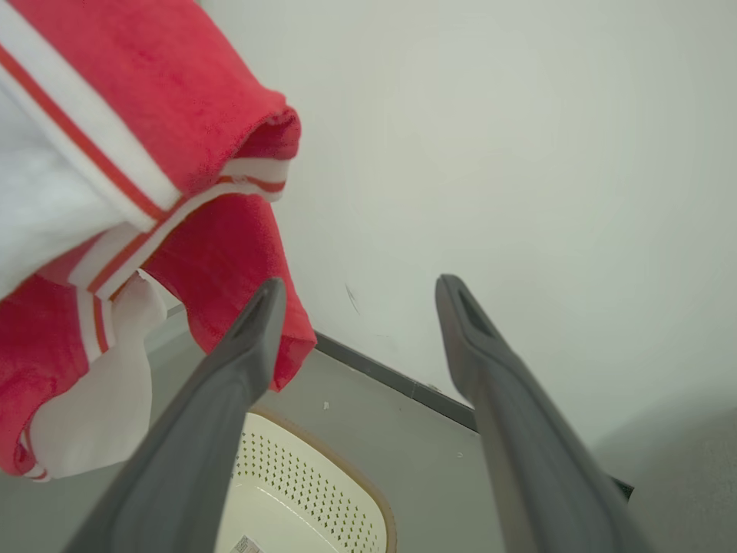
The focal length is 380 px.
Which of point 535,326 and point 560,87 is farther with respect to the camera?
point 535,326

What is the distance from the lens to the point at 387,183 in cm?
57.3

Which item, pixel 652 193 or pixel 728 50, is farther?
pixel 652 193

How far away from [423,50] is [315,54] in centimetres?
16.7

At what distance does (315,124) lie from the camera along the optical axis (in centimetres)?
59.3

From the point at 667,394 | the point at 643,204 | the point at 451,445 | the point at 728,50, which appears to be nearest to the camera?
the point at 728,50

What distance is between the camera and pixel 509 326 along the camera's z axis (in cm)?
57.1

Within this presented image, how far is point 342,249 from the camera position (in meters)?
0.671

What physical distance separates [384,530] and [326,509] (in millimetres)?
130

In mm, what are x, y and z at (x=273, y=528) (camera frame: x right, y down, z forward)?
(-130, 347, 511)

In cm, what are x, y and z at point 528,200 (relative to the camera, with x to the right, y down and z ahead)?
(19.7, -9.5, 48.3)

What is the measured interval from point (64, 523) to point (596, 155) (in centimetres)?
82.5

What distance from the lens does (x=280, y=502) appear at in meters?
0.540

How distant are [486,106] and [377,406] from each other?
20.65 inches

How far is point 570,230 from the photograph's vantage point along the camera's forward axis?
47.4 centimetres

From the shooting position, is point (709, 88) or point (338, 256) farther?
point (338, 256)

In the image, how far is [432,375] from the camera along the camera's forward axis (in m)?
0.687

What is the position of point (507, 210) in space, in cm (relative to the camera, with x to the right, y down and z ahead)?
(17.7, -8.6, 50.2)

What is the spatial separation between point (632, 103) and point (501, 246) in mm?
208

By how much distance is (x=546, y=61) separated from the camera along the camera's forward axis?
415 mm

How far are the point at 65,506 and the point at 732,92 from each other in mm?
925

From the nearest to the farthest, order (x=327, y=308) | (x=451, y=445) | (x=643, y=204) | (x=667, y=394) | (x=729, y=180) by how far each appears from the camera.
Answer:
(x=729, y=180), (x=643, y=204), (x=667, y=394), (x=451, y=445), (x=327, y=308)

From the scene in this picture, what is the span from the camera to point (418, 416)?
0.701 metres
